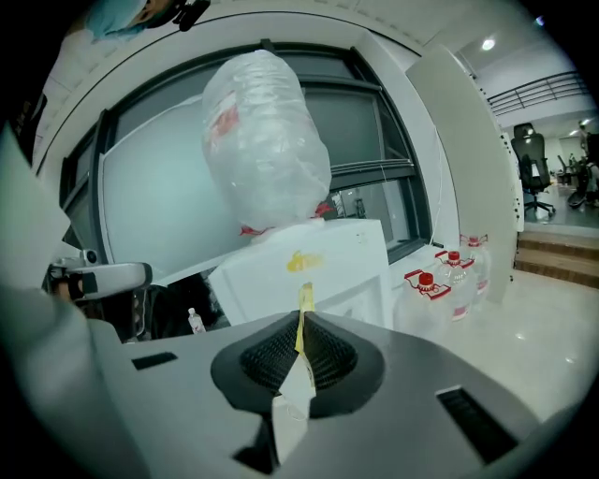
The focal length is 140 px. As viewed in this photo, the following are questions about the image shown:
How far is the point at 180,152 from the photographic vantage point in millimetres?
694

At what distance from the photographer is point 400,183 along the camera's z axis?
118.0 centimetres

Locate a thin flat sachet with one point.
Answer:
(303, 303)

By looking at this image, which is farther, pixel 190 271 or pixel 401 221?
pixel 401 221

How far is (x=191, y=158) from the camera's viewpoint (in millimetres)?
719

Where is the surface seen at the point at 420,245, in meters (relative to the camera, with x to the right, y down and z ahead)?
(1.089, 0.057, 1.064)

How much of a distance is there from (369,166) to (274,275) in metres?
0.999

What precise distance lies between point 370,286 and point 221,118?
0.472m

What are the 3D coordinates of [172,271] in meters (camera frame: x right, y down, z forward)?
(-0.894, 0.226, 0.772)

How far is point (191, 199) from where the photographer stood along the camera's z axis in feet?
2.479

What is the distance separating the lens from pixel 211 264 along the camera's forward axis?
0.811m

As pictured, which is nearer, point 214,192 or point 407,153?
point 214,192

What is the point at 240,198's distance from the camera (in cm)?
26.9

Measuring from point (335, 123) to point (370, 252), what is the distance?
120.9cm

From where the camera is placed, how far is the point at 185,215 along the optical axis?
2.491 ft

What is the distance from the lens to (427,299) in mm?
432

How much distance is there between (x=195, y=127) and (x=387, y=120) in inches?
62.57

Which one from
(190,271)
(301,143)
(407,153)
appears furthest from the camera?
(407,153)
